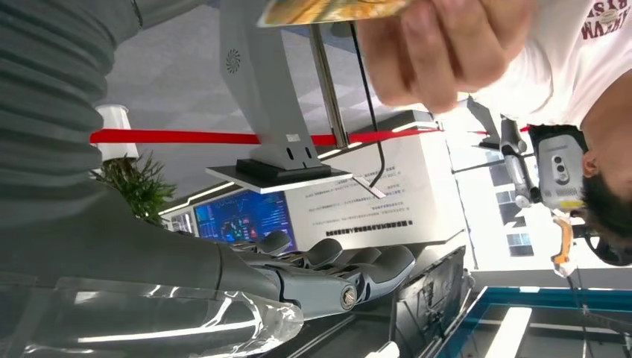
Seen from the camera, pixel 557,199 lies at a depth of 5.0 feet.
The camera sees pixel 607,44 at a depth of 2.0 feet.
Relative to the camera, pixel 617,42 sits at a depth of 2.0 feet.
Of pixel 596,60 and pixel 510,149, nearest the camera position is pixel 596,60.
